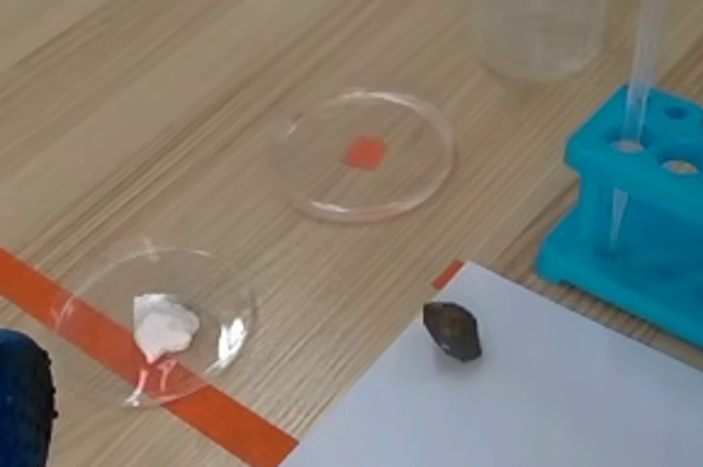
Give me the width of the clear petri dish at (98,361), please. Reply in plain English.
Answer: About 4 inches across.
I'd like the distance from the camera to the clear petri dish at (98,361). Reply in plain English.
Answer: Looks like 16 inches.
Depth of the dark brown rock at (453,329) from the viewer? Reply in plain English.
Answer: Somewhere near 15 inches.
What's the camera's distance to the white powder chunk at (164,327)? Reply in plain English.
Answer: Roughly 16 inches.
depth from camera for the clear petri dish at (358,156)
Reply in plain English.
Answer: About 19 inches from the camera.
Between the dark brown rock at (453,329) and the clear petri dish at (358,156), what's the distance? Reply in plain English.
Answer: About 5 inches, straight-line.
